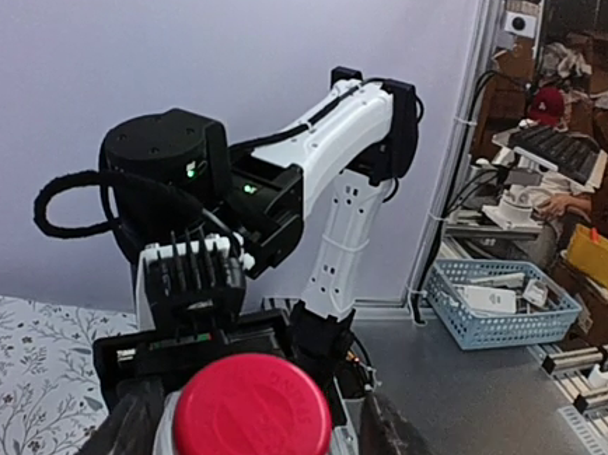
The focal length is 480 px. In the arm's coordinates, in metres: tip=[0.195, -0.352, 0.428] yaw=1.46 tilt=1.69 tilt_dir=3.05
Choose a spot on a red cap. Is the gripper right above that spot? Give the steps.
Red cap: pixel (251, 426)
Spot straight below the gripper: (256, 416)
Offset right in the image ≈ -0.001 m
Offset up in the image ≈ -0.008 m
Image right, in the arm's axes = (cos(yaw), sin(yaw)) = (cos(1.46), sin(1.46)) = (0.111, 0.994)
Image up, in the arm's axes = (-sin(yaw), cos(yaw)) = (-0.994, 0.111)
Move = offset right * image right + offset up * image up = -0.001 * (0.111, 0.994) + (-0.008) * (-0.994, 0.111) = (0.008, -0.002) m
Target = tip + move = (0.195, -0.352) + (0.008, -0.002) = (0.203, -0.354) m
Length of the move = sqrt(0.008^2 + (-0.002)^2) = 0.008 m
Lined up (within 0.02 m)? 0.008 < 0.02, so yes
